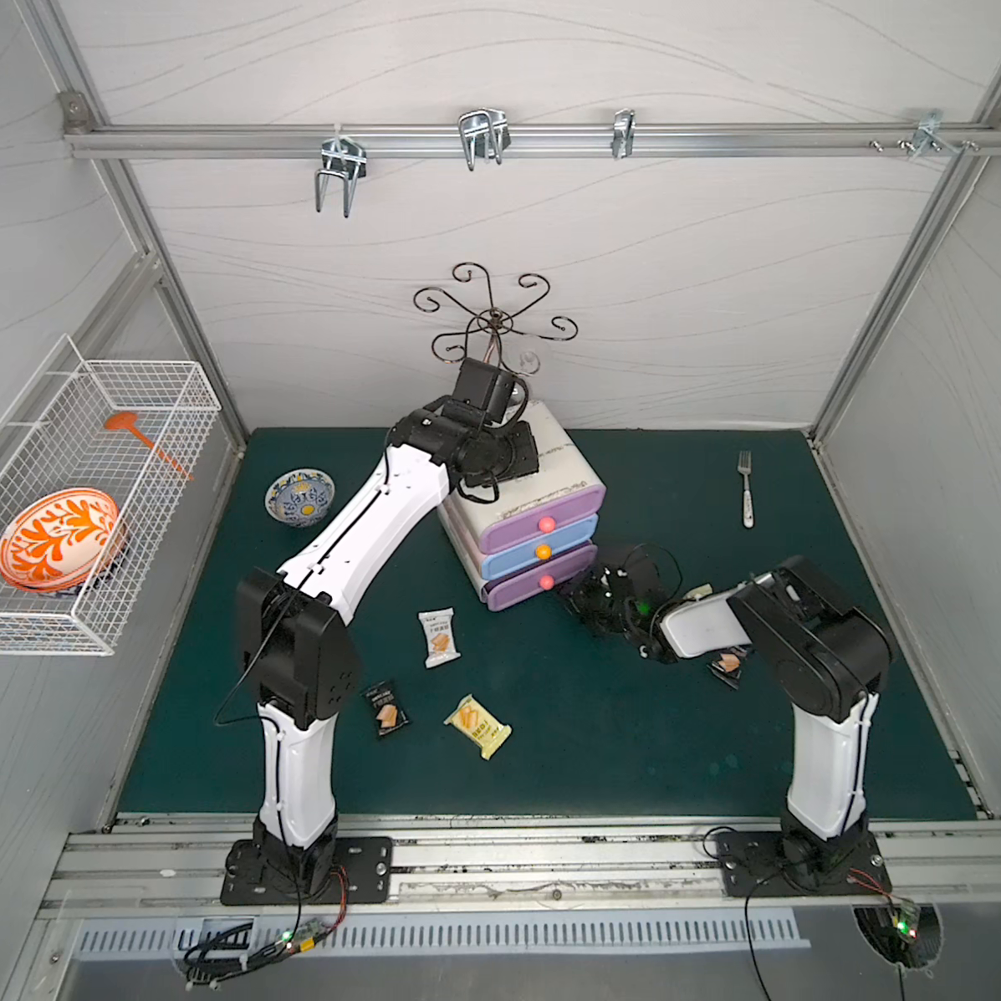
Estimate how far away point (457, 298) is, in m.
0.96
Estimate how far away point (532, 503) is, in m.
0.84
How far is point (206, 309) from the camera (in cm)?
103.2
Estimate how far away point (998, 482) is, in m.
0.83
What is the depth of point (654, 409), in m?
1.22
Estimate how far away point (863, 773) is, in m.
0.62
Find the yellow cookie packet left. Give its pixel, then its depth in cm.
(471, 717), 85.8 cm
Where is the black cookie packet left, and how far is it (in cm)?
(388, 717), 85.7 cm
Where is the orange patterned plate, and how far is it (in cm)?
(65, 536), 65.1 cm
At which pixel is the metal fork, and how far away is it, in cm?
(745, 456), 119.8 cm
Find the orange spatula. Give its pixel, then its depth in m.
(125, 420), 0.795 m
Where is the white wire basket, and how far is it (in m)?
(72, 490), 0.638 m
